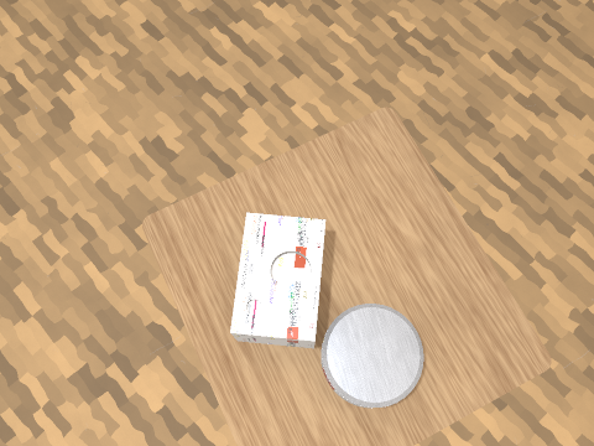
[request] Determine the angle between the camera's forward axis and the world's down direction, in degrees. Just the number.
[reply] 19
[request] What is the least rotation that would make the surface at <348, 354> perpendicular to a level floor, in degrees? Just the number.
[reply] 90
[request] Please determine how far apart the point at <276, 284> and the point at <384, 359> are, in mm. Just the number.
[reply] 108
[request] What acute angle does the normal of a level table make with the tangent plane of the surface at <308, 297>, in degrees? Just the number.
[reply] 90
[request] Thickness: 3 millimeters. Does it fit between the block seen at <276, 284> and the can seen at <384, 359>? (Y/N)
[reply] Y
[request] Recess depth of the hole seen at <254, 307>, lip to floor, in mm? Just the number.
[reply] 3
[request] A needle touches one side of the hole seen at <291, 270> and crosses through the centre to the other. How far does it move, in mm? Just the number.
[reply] 34
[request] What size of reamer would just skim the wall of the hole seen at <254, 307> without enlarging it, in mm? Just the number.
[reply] 13
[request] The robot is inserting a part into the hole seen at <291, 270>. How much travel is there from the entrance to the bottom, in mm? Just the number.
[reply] 7
